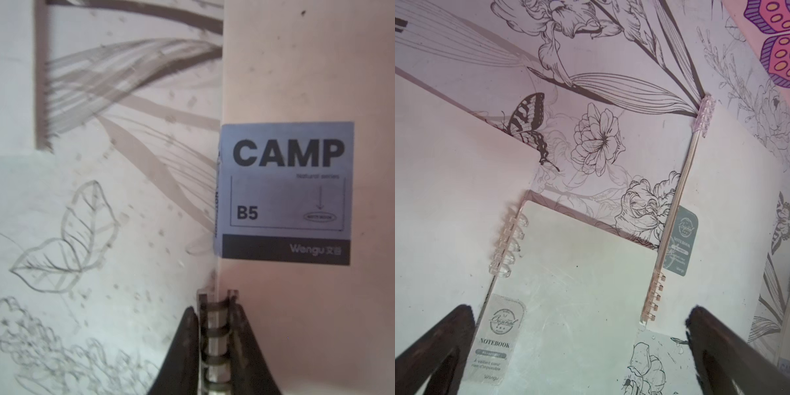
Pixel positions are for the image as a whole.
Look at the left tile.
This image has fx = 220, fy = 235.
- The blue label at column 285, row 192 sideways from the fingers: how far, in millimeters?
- 31 mm to the right
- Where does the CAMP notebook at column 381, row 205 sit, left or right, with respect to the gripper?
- Right
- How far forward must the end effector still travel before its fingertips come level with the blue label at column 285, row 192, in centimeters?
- About 2.3 cm
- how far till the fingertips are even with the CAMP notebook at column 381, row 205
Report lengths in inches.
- About 0.7 in
